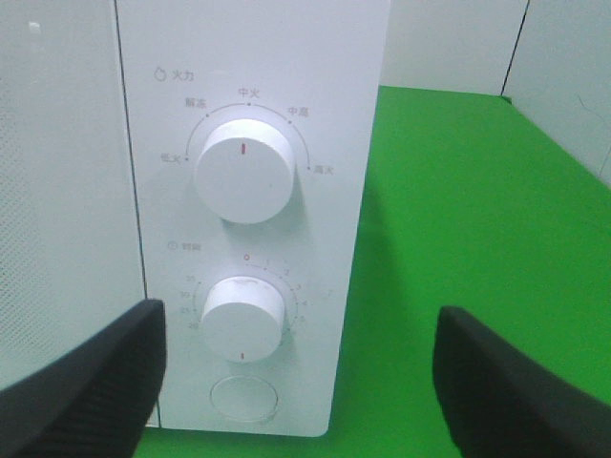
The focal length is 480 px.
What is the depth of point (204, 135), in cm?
18.2
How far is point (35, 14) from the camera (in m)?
0.16
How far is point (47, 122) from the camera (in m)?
0.18
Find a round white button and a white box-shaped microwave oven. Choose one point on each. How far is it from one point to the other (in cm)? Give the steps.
Round white button: at (244, 171), depth: about 17.2 cm
White box-shaped microwave oven: at (230, 107), depth: about 17.7 cm
Offset across the image: about 2.5 cm
Depth offset = 17.7 - 17.2 = 0.5 cm
Total distance = sqrt(offset across the image^2 + depth offset^2) = sqrt(2.5^2 + 0.5^2) = 2.5 cm
